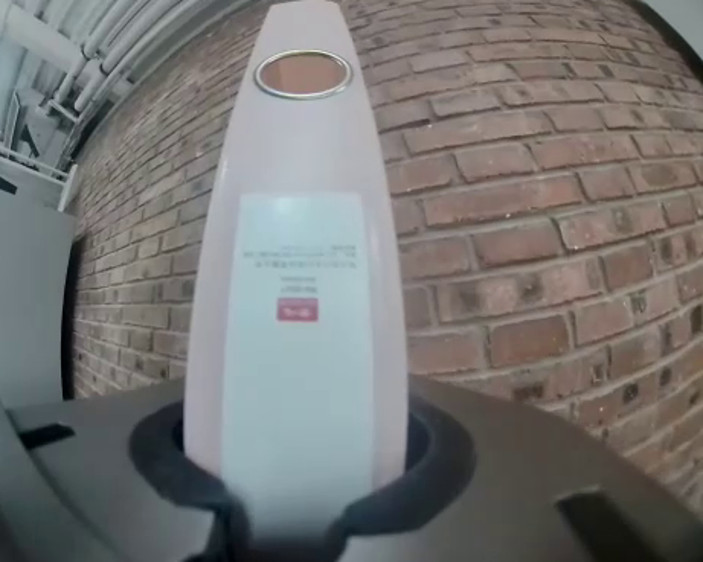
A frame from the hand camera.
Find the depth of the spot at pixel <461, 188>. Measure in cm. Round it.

29 centimeters

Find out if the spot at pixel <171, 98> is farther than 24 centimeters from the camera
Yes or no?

yes

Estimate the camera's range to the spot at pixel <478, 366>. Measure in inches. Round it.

10 inches

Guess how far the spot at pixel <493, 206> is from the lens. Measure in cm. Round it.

28 centimeters

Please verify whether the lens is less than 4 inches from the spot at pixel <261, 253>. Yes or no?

yes

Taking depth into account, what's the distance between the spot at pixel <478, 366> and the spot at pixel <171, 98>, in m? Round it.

1.16 meters

